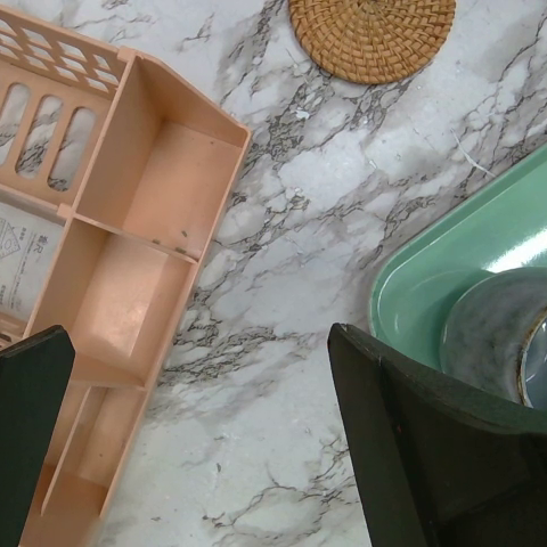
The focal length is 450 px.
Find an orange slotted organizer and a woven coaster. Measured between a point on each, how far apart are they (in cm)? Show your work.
Orange slotted organizer: at (139, 210), depth ~ 29.8 cm
Woven coaster: at (365, 40), depth ~ 28.9 cm
Gap across the image ~ 18.5 cm
Depth gap = 29.8 - 28.9 = 0.9 cm
Total distance = sqrt(gap across the image**2 + depth gap**2) = sqrt(18.5**2 + 0.9**2) = 18.5 cm
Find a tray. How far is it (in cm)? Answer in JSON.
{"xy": [508, 227], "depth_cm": 28.7}
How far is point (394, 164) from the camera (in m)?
0.294
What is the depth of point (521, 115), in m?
0.291
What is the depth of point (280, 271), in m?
0.297
